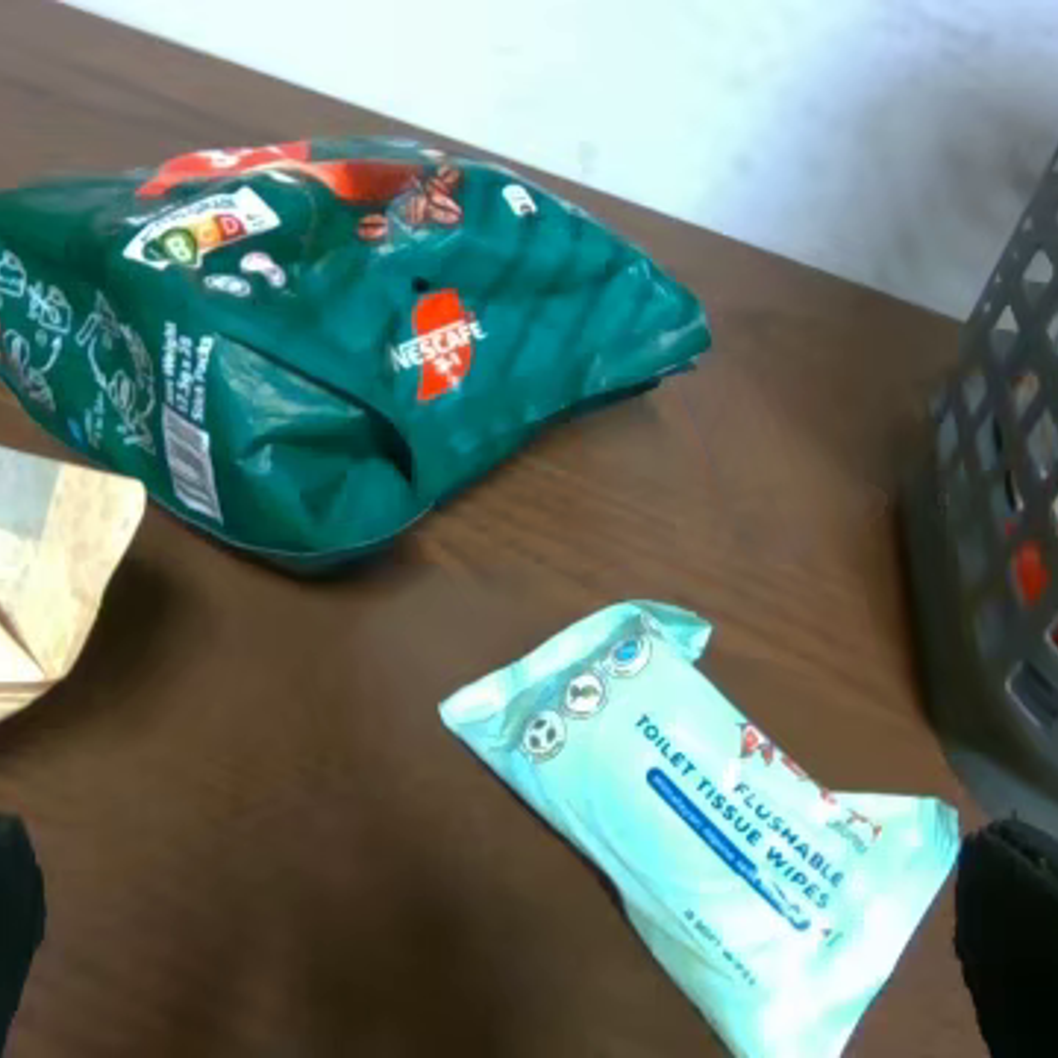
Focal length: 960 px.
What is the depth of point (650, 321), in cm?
34.6
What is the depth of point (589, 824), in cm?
24.0
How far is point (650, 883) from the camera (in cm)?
23.1
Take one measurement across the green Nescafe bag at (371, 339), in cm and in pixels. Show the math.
Physical span ≈ 23.1 cm
Endpoints: (23, 404), (679, 283)
Apparent span = √((679 - 23)² + (404 - 283)²) = 667 px
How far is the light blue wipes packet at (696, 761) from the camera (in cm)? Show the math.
Physical span ≈ 11.5 cm
Endpoints: (576, 624), (885, 978)
Apparent span = √((885 - 576)² + (978 - 624)²) = 470 px
Distance from the camera = focal length · physical span / apparent span = 960 · 11.5 / 470 = 23.5 cm
